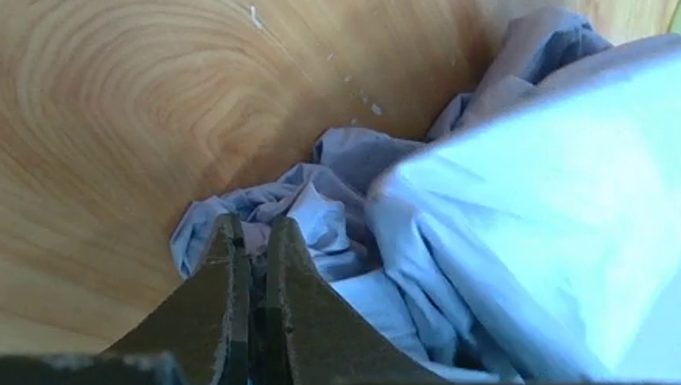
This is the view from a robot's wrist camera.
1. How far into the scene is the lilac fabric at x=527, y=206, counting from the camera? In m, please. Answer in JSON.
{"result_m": 0.193}
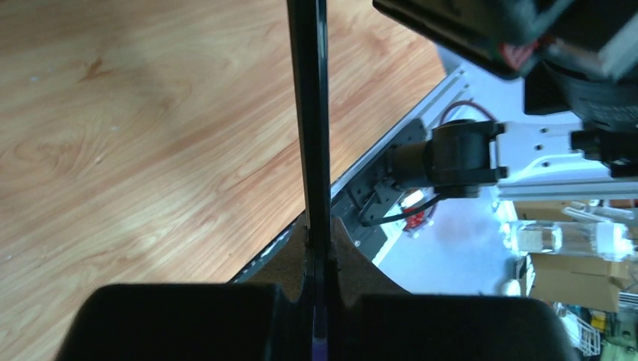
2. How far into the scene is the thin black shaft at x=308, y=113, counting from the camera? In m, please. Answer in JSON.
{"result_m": 0.073}
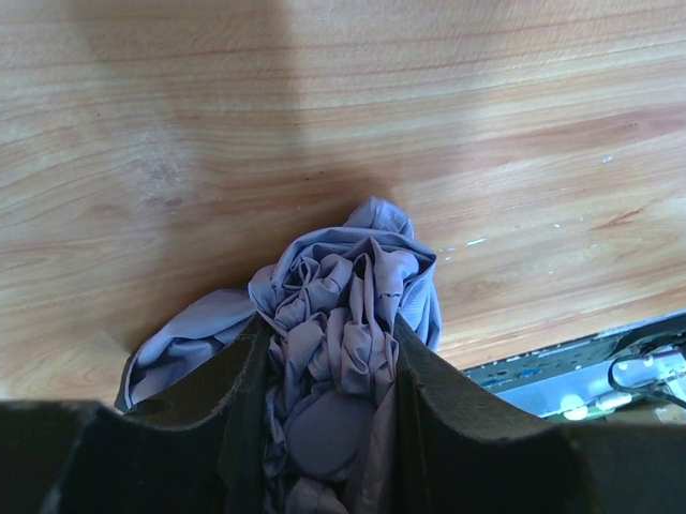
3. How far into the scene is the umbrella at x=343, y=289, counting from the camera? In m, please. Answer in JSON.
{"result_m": 0.126}
